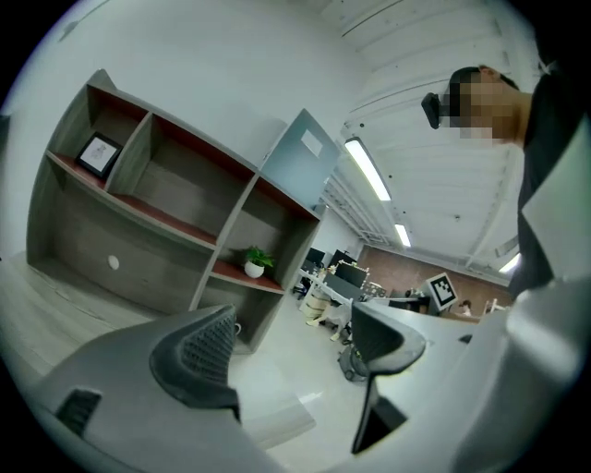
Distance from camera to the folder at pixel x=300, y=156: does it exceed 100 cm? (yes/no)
No
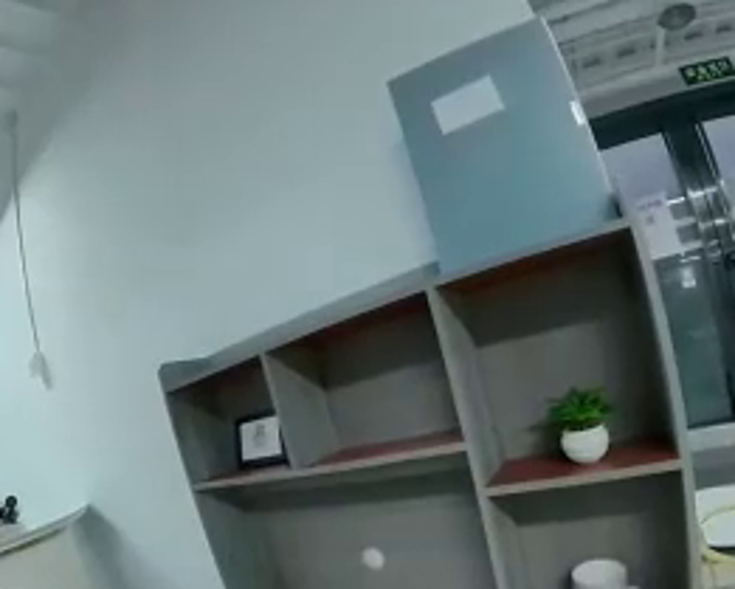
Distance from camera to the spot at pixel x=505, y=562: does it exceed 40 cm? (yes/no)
Yes
